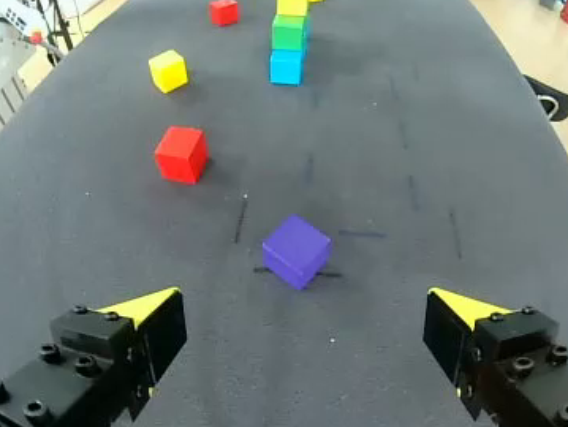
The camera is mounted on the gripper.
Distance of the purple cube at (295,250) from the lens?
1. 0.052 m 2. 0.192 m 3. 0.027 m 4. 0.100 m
2. 0.192 m
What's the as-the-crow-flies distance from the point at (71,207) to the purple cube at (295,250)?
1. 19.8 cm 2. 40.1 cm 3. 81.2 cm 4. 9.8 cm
1. 19.8 cm
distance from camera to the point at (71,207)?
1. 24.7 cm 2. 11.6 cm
1. 24.7 cm
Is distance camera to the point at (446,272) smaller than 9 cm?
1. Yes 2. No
2. No
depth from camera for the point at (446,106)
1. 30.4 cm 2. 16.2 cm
1. 30.4 cm
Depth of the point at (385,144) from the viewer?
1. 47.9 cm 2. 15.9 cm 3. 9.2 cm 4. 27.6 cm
4. 27.6 cm
